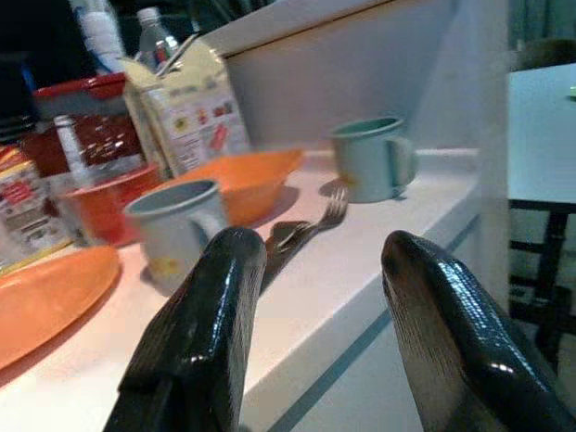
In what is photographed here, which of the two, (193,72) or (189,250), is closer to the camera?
(189,250)

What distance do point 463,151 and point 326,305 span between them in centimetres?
25.4

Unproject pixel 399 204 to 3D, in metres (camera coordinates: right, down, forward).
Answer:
(0.118, -0.012, 0.399)

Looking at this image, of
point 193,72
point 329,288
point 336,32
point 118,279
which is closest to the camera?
point 329,288

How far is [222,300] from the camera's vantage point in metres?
0.066

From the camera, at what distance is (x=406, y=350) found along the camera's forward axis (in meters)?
0.088

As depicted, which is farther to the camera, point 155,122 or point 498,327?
point 155,122

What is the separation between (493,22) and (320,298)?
1.112 feet

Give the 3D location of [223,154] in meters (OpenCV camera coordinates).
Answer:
(-0.099, -0.094, 0.580)

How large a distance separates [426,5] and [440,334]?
0.396m

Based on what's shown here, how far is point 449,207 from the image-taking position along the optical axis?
370 mm

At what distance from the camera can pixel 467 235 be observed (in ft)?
1.381

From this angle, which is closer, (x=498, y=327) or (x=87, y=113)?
(x=498, y=327)

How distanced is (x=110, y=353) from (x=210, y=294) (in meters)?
0.241

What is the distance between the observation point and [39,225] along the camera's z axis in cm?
49.3

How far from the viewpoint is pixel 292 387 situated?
234mm

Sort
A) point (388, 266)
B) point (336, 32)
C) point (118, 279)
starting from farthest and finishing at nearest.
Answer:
point (336, 32), point (118, 279), point (388, 266)

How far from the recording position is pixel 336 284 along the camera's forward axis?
28.6 cm

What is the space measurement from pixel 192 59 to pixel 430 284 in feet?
1.883

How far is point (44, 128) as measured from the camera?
523 millimetres

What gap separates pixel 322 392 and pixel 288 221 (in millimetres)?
173

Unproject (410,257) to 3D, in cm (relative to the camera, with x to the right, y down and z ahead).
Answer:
(2.7, 0.9, 8.3)

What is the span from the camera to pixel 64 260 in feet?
1.386
